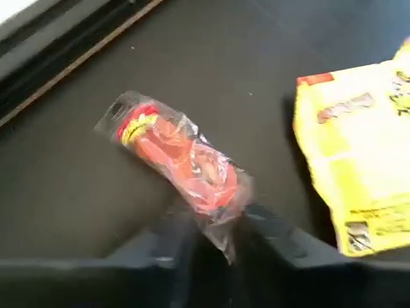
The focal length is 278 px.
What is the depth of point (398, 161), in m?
0.112
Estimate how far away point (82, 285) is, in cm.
3.5
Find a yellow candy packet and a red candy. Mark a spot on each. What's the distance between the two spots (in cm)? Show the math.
Yellow candy packet: at (370, 154), depth ≈ 11.2 cm
Red candy: at (178, 158), depth ≈ 10.5 cm
Gap across the image ≈ 7.9 cm
Depth gap = 11.2 - 10.5 = 0.7 cm
Straight-line distance = √(gap across the image² + depth gap²) = √(7.9² + 0.7²) = 7.9 cm
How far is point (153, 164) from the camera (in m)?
0.106
